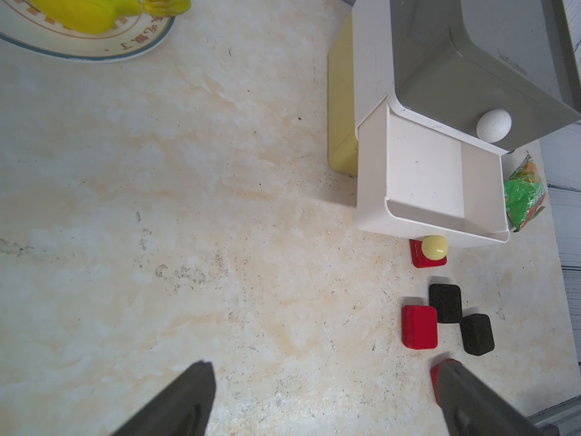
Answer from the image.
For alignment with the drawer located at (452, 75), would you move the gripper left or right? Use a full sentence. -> For alignment with the drawer located at (452, 75), the direction of travel is right.
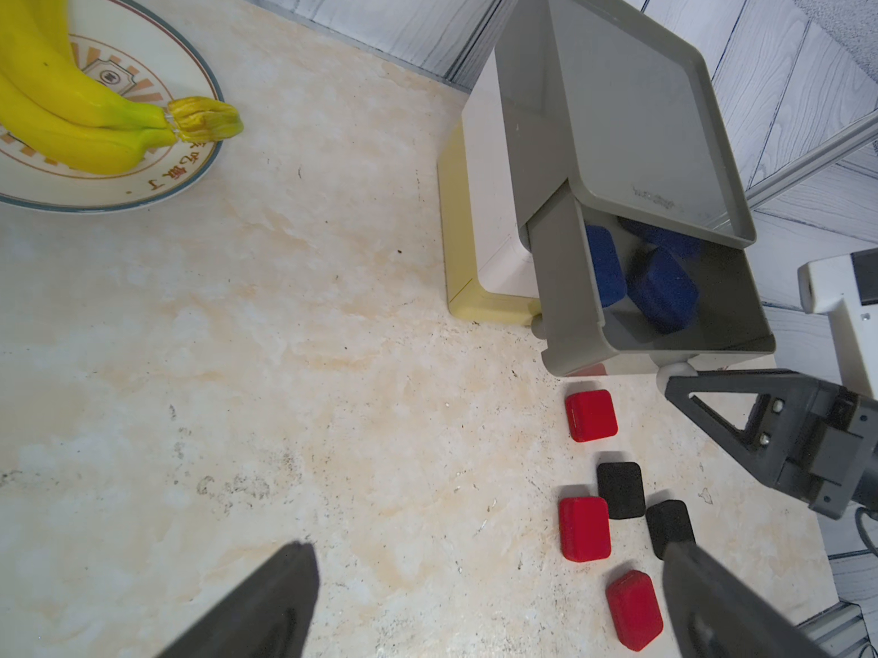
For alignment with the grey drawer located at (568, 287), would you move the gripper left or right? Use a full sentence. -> For alignment with the grey drawer located at (568, 287), the direction of travel is right.
